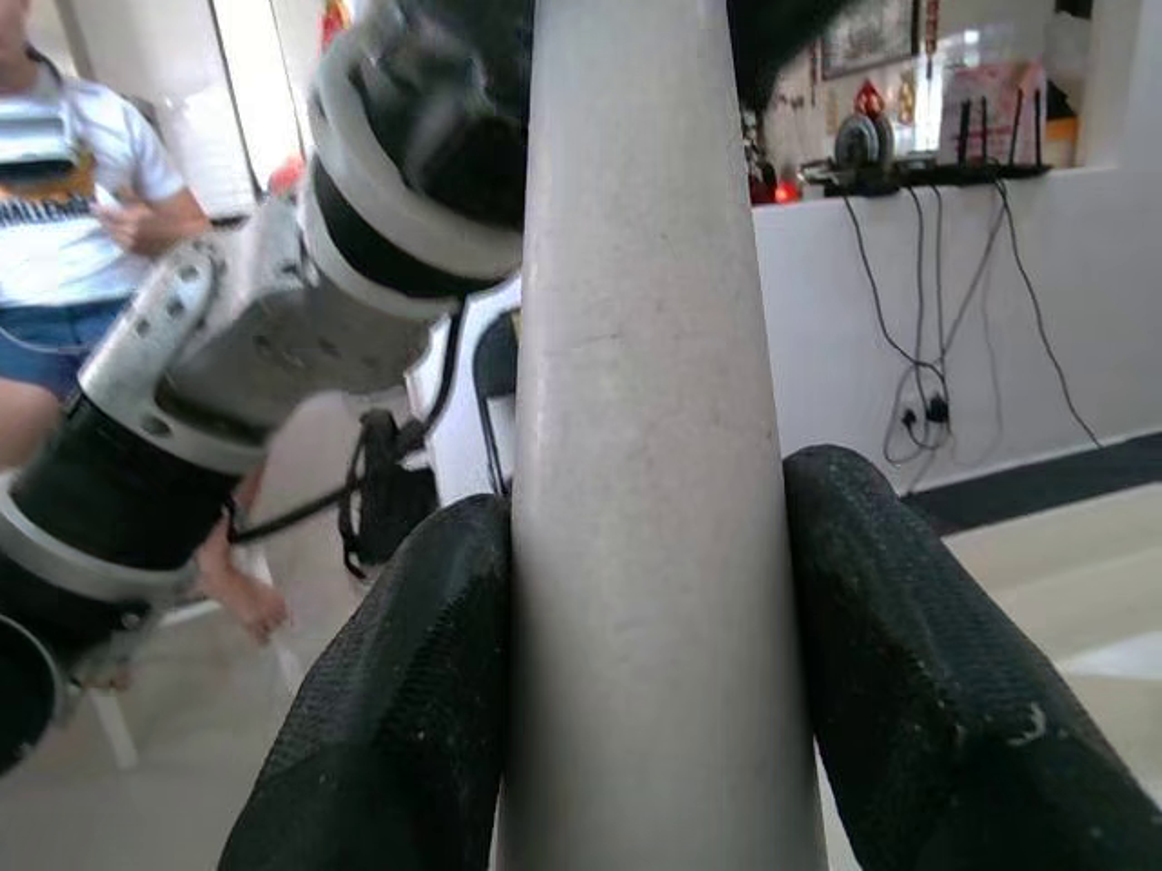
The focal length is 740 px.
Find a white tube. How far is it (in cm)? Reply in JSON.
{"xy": [663, 735], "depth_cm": 7.0}
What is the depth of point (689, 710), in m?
0.07
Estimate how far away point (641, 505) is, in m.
0.08
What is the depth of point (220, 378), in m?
0.22
